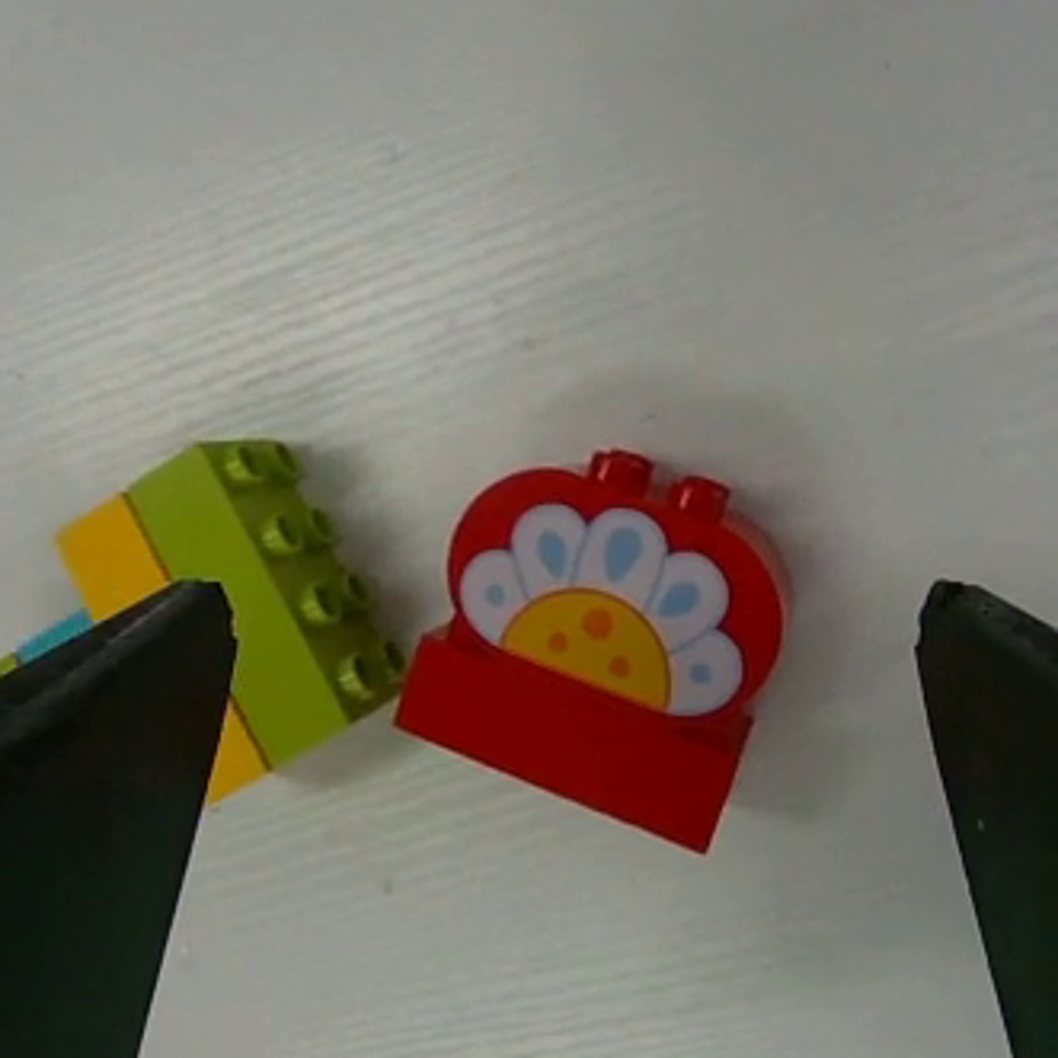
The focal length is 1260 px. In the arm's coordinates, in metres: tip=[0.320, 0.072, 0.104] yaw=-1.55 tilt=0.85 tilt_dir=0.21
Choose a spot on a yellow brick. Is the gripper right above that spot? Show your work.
Yellow brick: pixel (113, 567)
Where the gripper would land: (672, 541)
Error right in the picture ≈ -0.113 m
Error up in the picture ≈ -0.007 m
Picture right, in the arm's axes = (cos(yaw), sin(yaw)) = (cos(-1.55), sin(-1.55)) = (0.021, -1.000)
Picture up, in the arm's axes = (-sin(yaw), cos(yaw)) = (1.000, 0.021)
Move = error right × picture right + error up × picture up = -0.113 × (0.021, -1.000) + (-0.007) × (1.000, 0.021) = (-0.009, 0.113) m
Target = tip + move = (0.320, 0.072) + (-0.009, 0.113) = (0.311, 0.185) m
Length of the move = √((-0.009)² + 0.113²) = 0.113 m
Lined up (within 0.02 m)? 0.113 ≥ 0.02, so no
